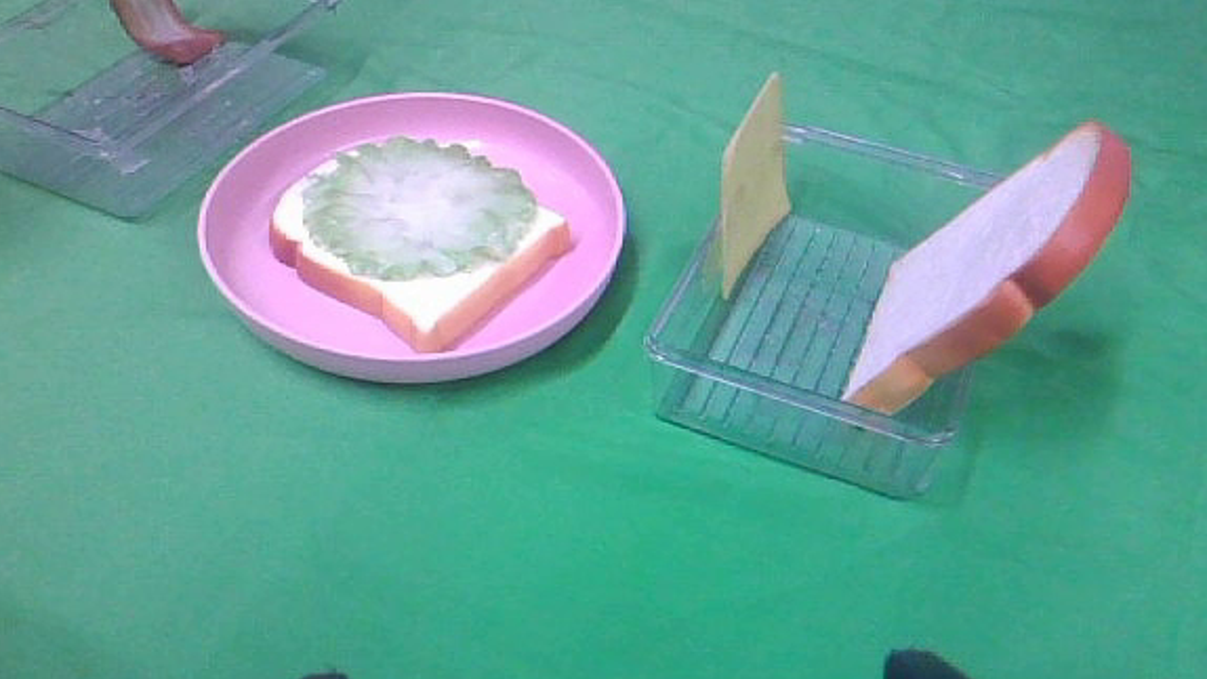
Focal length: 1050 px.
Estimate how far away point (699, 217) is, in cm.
57.4
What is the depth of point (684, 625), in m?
0.406
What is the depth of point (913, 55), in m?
0.703
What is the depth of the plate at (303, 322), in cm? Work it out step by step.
Physical size ≈ 20.1 cm
Edge pixels: (198, 237), (623, 237)
Apparent size = 623 − 198 = 425 px
Distance from the camera = focal length × physical size ÷ apparent size = 1050 × 20.1 ÷ 425 = 49.7 cm
